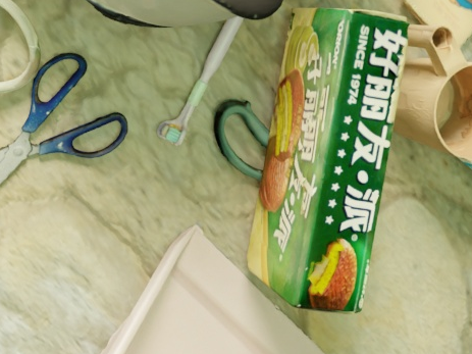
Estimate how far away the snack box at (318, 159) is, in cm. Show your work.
Edges: (352, 8), (298, 308)
Actual size ≈ 25.3 cm
Size in the image = √((352 − 298)² + (308 − 8)²) = 305 px
Focal length ≈ 940 px
Depth = focal length × actual size ÷ size in the image = 940 × 25.3 ÷ 305 = 78.0 cm
